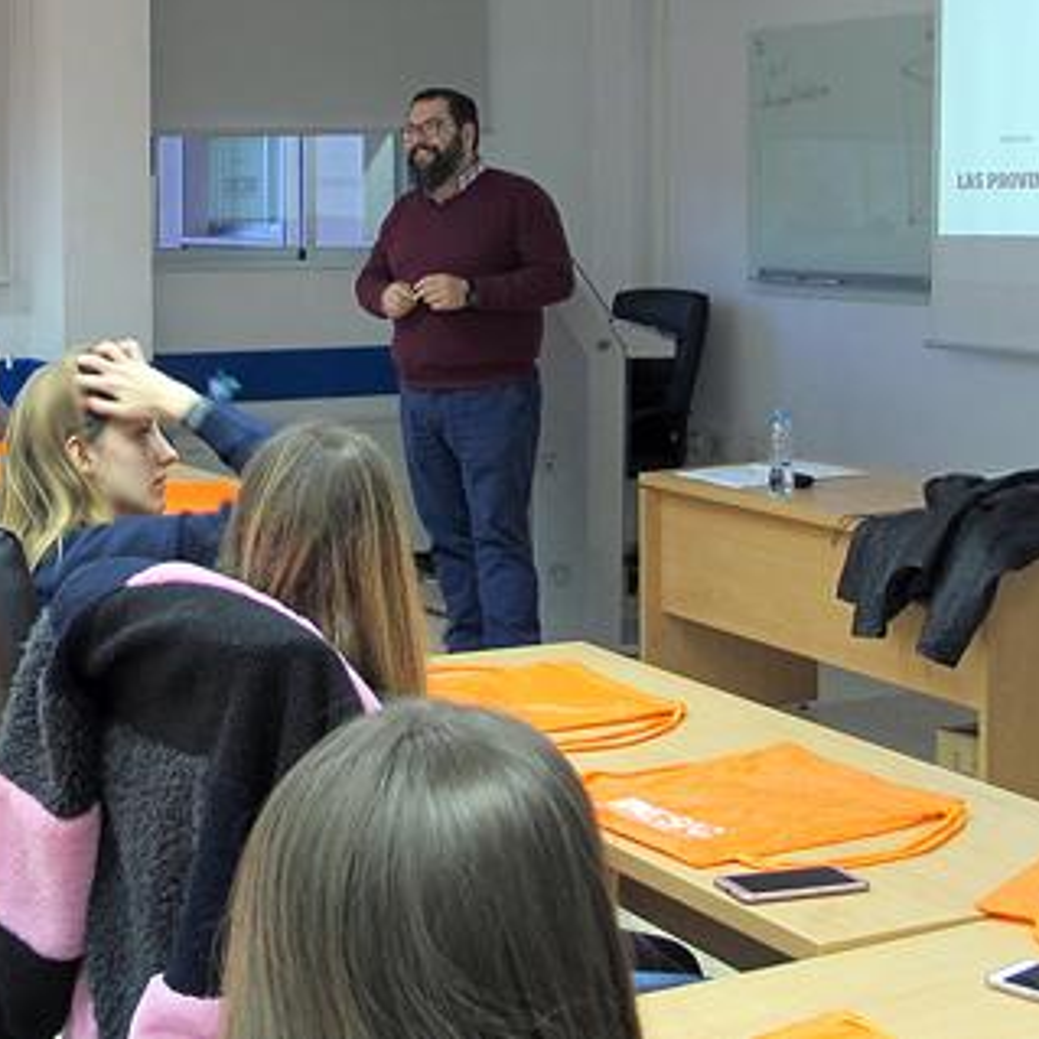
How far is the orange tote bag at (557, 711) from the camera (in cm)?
309.6
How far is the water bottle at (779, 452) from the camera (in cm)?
518.2
